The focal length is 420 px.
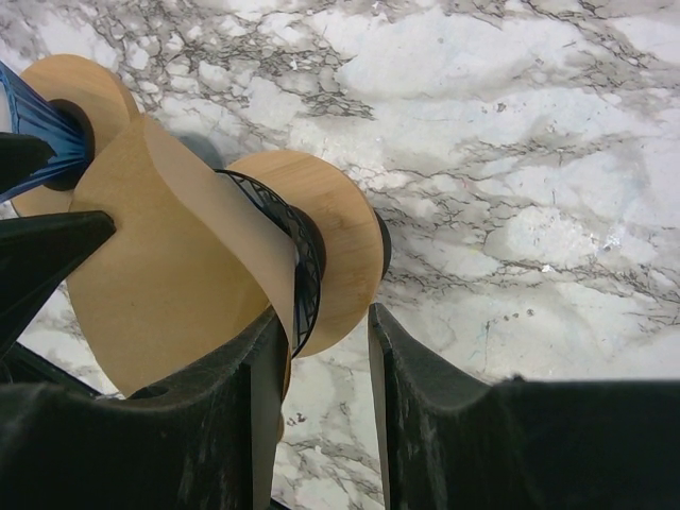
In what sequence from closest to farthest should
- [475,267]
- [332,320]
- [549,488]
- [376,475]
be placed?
[549,488] < [332,320] < [475,267] < [376,475]

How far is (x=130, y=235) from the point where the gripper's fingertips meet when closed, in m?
0.077

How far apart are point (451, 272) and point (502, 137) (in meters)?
0.117

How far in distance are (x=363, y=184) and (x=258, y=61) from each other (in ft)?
0.509

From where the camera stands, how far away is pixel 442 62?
1.124 ft

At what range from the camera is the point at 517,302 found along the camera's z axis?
1.111 feet

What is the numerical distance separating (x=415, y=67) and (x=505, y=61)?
0.071 m

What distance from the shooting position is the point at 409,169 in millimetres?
356

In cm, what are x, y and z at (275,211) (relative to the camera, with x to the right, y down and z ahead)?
(-2.7, -1.9, 17.0)

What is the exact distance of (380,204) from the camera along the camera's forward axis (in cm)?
36.5

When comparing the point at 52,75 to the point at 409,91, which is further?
the point at 409,91

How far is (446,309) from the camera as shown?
0.355 meters

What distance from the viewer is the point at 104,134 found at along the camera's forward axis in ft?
0.875

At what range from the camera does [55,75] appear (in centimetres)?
27.4

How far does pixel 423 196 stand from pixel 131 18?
35.2 cm

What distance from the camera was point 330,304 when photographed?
23.2 cm

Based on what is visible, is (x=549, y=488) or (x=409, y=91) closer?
(x=549, y=488)

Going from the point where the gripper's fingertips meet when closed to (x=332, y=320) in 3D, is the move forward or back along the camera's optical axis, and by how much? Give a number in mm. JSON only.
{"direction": "forward", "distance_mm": 84}

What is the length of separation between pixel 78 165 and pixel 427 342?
0.972 feet

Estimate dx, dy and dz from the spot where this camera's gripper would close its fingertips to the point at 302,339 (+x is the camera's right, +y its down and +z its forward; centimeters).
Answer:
(-1.2, 1.5, 2.9)

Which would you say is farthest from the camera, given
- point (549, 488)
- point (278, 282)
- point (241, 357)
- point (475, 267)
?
point (475, 267)

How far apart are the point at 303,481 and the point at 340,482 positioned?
0.126ft

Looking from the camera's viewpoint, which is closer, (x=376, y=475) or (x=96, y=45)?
(x=376, y=475)

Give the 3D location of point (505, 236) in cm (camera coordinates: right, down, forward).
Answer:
(13.2, -1.8, 33.8)

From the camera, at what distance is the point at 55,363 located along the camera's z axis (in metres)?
0.484

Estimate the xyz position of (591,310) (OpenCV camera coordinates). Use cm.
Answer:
(19.5, 4.1, 32.4)

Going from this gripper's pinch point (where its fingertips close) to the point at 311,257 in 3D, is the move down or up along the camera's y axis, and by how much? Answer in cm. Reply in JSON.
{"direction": "up", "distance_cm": 2.0}
